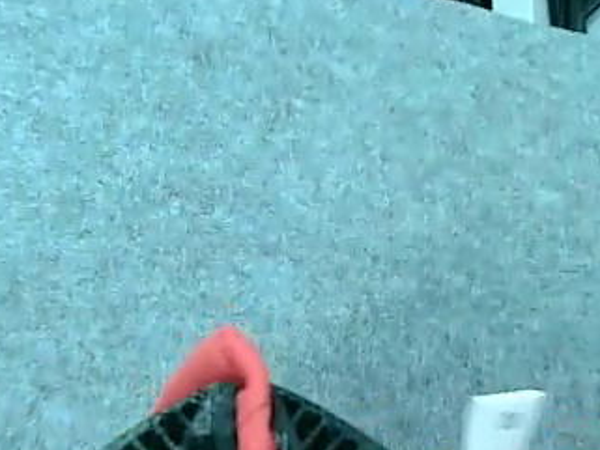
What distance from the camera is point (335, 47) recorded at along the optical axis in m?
0.405

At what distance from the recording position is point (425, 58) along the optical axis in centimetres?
41.8

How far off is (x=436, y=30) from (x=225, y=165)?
0.445ft

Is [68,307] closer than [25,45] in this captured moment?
Yes

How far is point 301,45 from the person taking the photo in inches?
15.74

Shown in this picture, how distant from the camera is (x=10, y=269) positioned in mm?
327

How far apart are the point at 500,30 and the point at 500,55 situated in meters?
0.015

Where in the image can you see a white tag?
[501, 432]

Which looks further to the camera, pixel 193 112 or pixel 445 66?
pixel 445 66

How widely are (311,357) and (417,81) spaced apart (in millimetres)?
149

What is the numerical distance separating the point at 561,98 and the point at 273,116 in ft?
0.500

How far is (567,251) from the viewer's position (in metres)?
0.403

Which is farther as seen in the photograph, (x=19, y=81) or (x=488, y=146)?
(x=488, y=146)

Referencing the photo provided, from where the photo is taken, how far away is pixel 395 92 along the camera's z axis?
0.407 m

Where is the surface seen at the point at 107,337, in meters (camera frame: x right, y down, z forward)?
(-0.075, 0.044, 0.327)

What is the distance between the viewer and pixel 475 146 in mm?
409

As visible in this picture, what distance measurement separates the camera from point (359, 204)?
379mm

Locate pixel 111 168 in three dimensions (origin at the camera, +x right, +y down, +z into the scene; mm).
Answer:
(-78, -23, 351)
